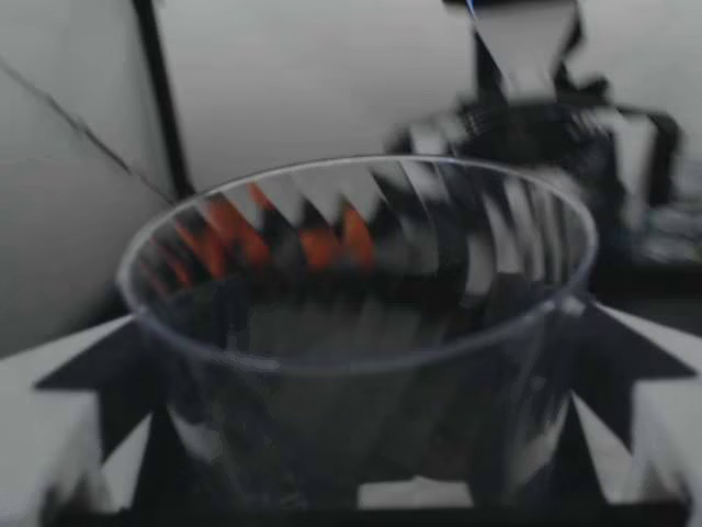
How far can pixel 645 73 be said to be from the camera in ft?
2.814

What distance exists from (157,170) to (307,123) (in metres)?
0.212

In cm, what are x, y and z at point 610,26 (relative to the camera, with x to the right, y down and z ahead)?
(28.3, -27.8, 83.5)

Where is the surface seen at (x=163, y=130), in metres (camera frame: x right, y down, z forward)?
(-0.276, -0.171, 0.925)

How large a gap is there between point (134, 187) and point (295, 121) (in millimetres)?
239

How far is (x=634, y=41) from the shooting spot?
84.0 cm

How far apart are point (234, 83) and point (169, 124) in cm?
10.2

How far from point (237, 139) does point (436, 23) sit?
1.016ft

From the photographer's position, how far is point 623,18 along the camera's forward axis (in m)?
0.828

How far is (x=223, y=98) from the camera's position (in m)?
0.935

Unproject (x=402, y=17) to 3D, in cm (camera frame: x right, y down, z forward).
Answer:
(3.8, -31.6, 91.2)

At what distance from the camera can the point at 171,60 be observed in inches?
35.52

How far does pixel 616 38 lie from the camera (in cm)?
84.1

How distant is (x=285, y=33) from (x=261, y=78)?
0.067 metres

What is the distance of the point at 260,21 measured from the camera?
88.9 centimetres

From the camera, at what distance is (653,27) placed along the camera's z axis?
0.830 m

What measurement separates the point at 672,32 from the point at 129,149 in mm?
662

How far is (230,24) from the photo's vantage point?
0.885 metres
